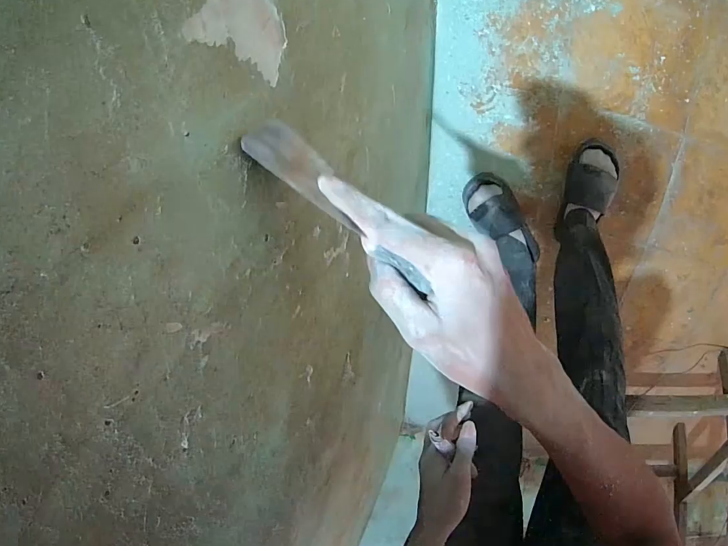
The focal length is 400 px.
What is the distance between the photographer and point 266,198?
24.4 centimetres

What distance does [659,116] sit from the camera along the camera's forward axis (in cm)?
63.2

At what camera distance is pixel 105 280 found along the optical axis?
0.432ft

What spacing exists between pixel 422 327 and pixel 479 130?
0.720m

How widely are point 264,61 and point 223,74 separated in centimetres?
4.1

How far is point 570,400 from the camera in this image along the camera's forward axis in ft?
0.747

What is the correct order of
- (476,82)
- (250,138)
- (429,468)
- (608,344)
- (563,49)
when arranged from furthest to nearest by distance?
(476,82) > (563,49) > (608,344) > (429,468) > (250,138)

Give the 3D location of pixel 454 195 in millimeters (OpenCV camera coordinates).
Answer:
(213, -183, 922)

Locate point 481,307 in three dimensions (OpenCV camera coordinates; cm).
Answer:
(6.4, 1.9, 21.0)

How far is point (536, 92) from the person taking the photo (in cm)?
72.1

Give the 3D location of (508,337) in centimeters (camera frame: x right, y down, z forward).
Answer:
(8.3, 3.7, 21.7)

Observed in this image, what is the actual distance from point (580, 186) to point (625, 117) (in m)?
0.194

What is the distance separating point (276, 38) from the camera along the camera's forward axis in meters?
0.208

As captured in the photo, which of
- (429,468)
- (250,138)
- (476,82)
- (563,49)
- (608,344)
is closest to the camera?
(250,138)

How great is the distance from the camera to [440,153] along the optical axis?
0.883 m

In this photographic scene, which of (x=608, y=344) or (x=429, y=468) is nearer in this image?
(x=429, y=468)

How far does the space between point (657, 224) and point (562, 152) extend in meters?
0.317

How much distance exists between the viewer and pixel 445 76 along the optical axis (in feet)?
2.495

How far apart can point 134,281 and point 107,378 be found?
0.142 feet

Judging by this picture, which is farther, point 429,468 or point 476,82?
point 476,82

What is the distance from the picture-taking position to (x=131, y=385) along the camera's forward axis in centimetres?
15.4

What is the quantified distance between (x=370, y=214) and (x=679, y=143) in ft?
2.812
